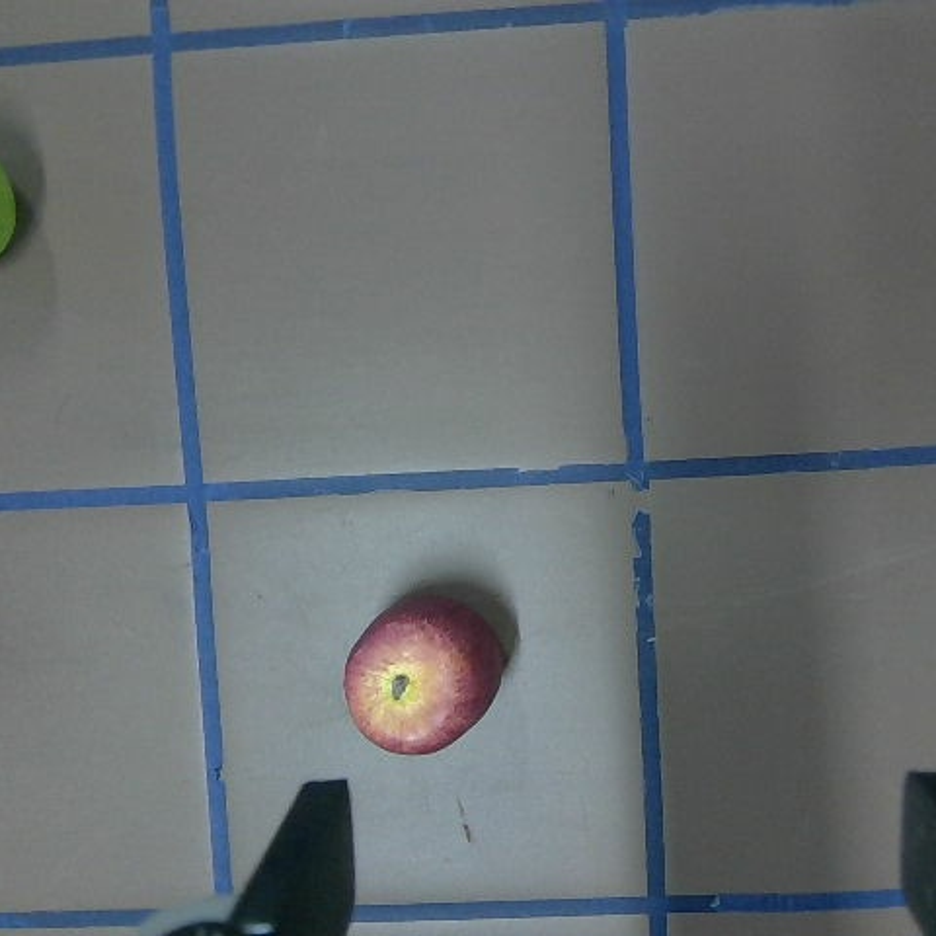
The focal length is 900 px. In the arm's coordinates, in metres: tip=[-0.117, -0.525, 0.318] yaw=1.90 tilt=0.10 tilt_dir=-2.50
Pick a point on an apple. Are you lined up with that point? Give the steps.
Apple: at (422, 673)
Going straight down, the gripper lands at: (598, 567)
Offset right in the picture ≈ -0.087 m
Offset up in the picture ≈ -0.043 m
Picture right, in the arm's axes = (cos(yaw), sin(yaw)) = (cos(1.90), sin(1.90)) = (-0.323, 0.946)
Picture up, in the arm's axes = (-sin(yaw), cos(yaw)) = (-0.946, -0.323)
Move = offset right * picture right + offset up * picture up = -0.087 * (-0.323, 0.946) + (-0.043) * (-0.946, -0.323) = (0.069, -0.068) m
Goal = tip + move = (-0.117, -0.525) + (0.069, -0.068) = (-0.048, -0.593) m
Length of the move = sqrt(0.069^2 + (-0.068)^2) = 0.097 m
Lined up (within 0.02 m)? 0.097 >= 0.02, so no
